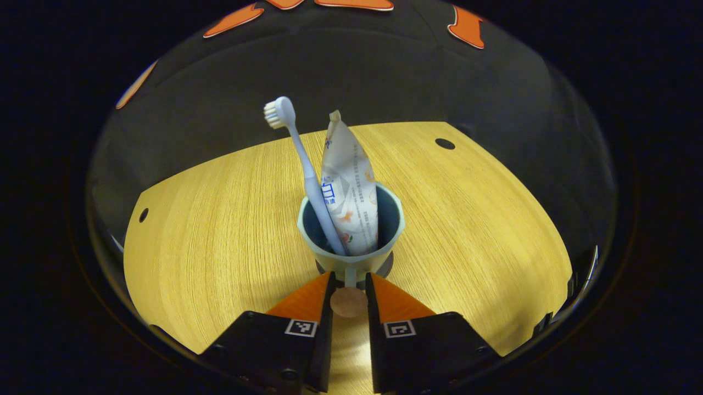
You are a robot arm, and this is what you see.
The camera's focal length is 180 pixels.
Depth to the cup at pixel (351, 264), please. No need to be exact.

0.12 m

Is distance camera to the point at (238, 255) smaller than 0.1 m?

no

